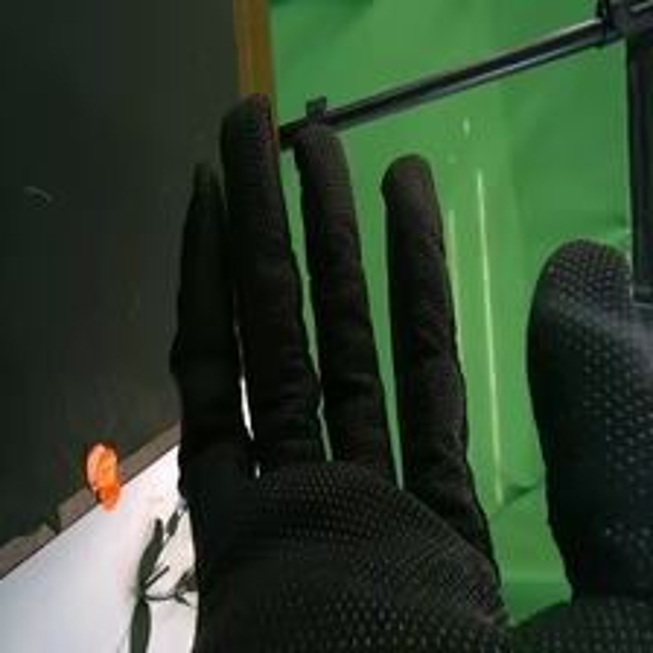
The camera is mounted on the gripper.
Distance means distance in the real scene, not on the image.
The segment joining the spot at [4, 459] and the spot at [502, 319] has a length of 1286 mm.
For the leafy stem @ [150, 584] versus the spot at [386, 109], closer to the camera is the leafy stem @ [150, 584].
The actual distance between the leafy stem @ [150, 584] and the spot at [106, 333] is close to 87 mm.
